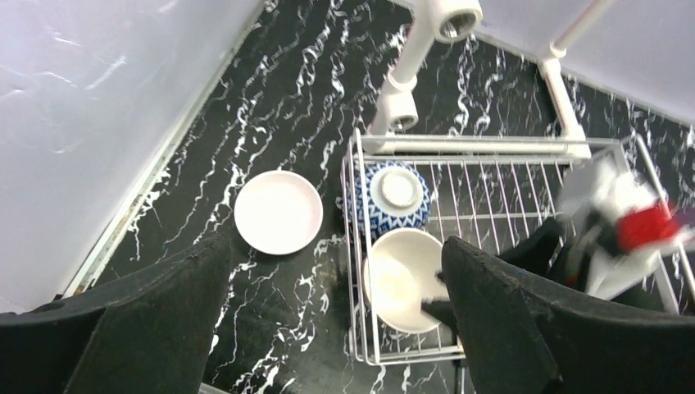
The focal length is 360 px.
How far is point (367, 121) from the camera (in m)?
0.58
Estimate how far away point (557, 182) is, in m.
0.60
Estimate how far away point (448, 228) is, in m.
0.54
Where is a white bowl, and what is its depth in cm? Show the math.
Position in the image: (277, 211)
Endpoints: (248, 182), (309, 243)
Size in pixels = √((309 - 248)² + (243 - 182)²) = 86 px
Physical size ≈ 11.2 cm
Depth = focal length · physical size / size in pixels = 360 · 11.2 / 86 = 46.9 cm
